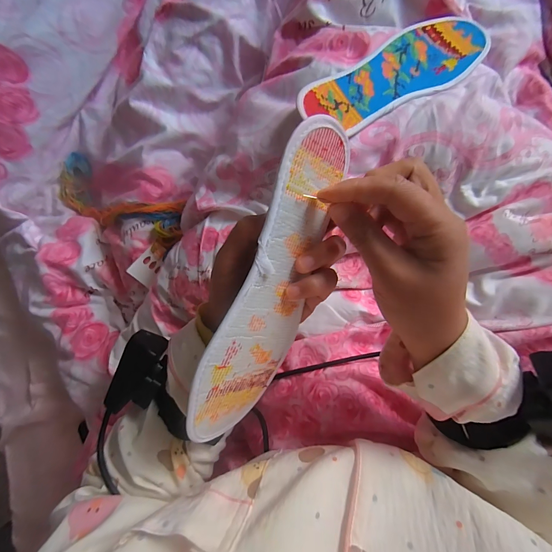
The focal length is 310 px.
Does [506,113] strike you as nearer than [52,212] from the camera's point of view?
Yes

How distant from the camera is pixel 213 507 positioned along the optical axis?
0.207 metres

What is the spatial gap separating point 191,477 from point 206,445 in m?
0.031

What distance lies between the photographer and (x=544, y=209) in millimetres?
327

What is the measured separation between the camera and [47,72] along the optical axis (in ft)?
1.685

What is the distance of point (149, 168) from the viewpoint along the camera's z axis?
45.9 cm

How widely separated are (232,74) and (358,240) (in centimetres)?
41.9

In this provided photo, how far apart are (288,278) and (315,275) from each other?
19mm

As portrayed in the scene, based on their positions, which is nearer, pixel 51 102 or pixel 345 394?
pixel 345 394

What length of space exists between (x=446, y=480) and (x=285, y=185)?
244mm

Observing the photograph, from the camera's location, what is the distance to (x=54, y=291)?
0.511 metres

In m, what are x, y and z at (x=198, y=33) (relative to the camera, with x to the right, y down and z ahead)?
(-0.112, -0.351, 0.442)

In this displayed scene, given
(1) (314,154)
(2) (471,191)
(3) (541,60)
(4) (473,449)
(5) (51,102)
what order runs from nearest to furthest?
1. (1) (314,154)
2. (4) (473,449)
3. (2) (471,191)
4. (3) (541,60)
5. (5) (51,102)

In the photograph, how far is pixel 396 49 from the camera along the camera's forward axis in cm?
32.4

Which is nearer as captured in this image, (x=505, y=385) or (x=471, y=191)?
(x=505, y=385)

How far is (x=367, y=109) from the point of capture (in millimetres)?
299

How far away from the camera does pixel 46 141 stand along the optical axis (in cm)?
52.8

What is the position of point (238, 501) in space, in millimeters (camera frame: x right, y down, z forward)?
(-26, 157, 212)

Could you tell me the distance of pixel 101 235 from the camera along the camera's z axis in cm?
52.5

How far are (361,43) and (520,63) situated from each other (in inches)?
10.57

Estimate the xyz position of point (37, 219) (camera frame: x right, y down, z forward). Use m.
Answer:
(-0.438, -0.104, 0.559)

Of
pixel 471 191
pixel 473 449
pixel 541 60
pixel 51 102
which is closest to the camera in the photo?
pixel 473 449

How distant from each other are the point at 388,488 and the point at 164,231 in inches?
16.14
